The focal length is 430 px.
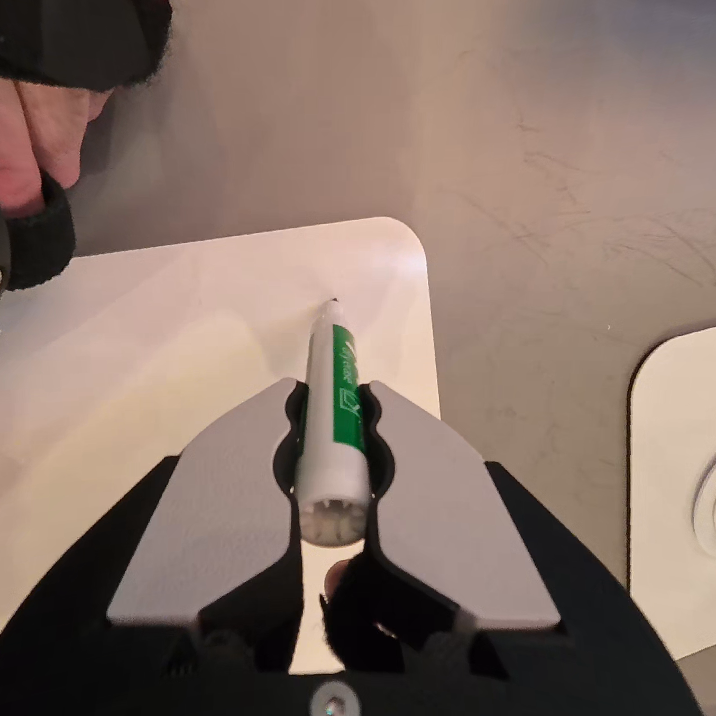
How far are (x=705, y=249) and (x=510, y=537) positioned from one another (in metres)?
0.246

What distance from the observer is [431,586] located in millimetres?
64

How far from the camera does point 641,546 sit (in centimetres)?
25.9

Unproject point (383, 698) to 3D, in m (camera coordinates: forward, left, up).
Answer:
(0.046, -0.003, -0.041)

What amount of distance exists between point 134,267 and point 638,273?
0.793 feet

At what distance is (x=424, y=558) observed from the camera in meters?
0.069

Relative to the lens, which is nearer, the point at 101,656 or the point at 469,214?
the point at 101,656

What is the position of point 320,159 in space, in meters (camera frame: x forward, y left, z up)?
(0.186, 0.016, 0.079)

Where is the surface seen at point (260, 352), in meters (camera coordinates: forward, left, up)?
(0.186, 0.043, 0.001)

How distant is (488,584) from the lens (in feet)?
0.214

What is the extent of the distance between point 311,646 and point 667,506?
22.8 centimetres

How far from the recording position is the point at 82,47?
0.317 ft

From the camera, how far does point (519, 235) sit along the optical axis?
214mm

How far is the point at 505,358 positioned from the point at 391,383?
0.203 feet

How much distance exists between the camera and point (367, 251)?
194 mm

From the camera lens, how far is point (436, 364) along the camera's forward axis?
0.211m

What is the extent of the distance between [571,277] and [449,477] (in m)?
0.173

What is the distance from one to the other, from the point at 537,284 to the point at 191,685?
8.57 inches

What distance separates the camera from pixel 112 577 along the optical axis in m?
0.062
